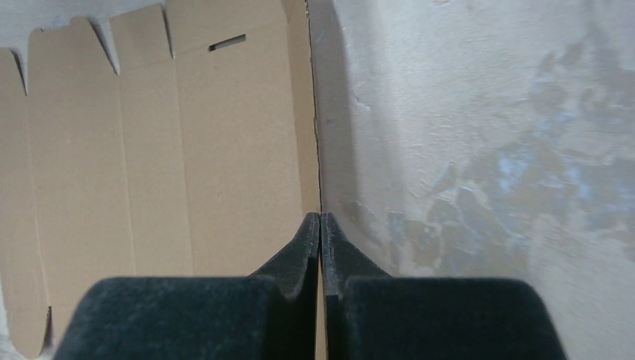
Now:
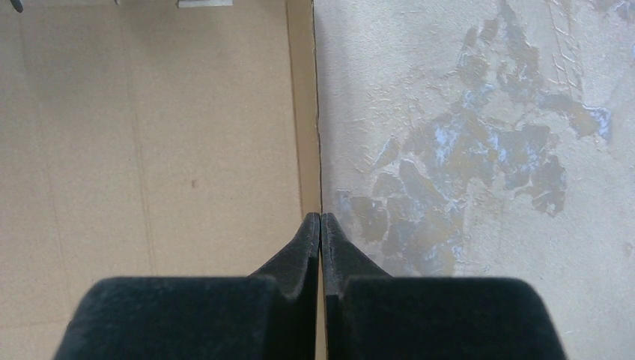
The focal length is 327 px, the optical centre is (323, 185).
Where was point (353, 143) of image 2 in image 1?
[409, 167]
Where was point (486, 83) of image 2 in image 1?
[565, 111]
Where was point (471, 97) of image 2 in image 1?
[545, 126]
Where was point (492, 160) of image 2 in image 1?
[569, 195]
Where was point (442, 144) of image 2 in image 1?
[507, 174]
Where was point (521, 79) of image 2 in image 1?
[612, 107]
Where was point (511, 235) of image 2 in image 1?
[592, 284]
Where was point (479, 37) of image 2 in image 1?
[559, 62]
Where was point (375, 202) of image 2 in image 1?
[428, 228]
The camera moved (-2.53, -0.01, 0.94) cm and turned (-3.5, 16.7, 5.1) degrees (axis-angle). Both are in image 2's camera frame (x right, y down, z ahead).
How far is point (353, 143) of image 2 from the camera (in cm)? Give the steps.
Match in image 1: (409, 167)
Lens distortion: small
With the camera's turn undone = (409, 167) rotated by (3.5, -16.7, -5.1) degrees = (309, 144)
Shift in x = 309 − 353 = -44 px
Pixels from centre = 309 − 323 = -14 px
Depth = (focal length × move right − pixels from centre × move ahead) ÷ shift = (327 × (-2.53) − (-14) × 0.94) ÷ (-44) = (-827.31 − (-13.16)) ÷ (-44) = -814.15 ÷ (-44) = 18.5 cm
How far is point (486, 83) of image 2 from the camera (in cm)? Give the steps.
Match in image 1: (565, 111)
Lens distortion: small
With the camera's turn undone = (565, 111) rotated by (3.5, -16.7, -5.1) degrees = (436, 87)
Shift in x = 436 − 486 = -50 px
Pixels from centre = 436 − 323 = 113 px
Depth = (focal length × move right − pixels from centre × move ahead) ÷ shift = (327 × (-2.53) − 113 × 0.94) ÷ (-50) = (-827.31 − 106.22) ÷ (-50) = -933.53 ÷ (-50) = 18.7 cm
